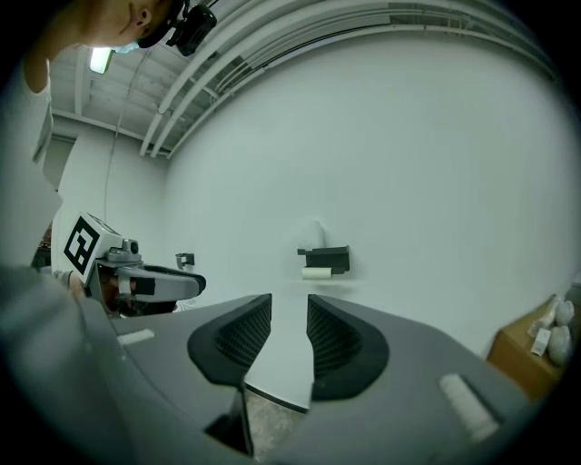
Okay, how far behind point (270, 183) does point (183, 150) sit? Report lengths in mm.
751 mm

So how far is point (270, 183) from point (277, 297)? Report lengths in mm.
534 mm

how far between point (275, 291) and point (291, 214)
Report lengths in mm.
347 mm

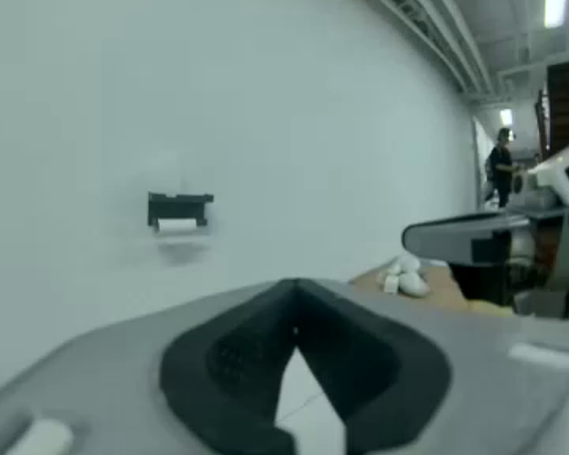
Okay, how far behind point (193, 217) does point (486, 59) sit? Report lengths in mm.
1132 mm

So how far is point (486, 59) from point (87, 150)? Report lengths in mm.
3578 mm

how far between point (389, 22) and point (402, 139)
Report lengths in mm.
1012 mm

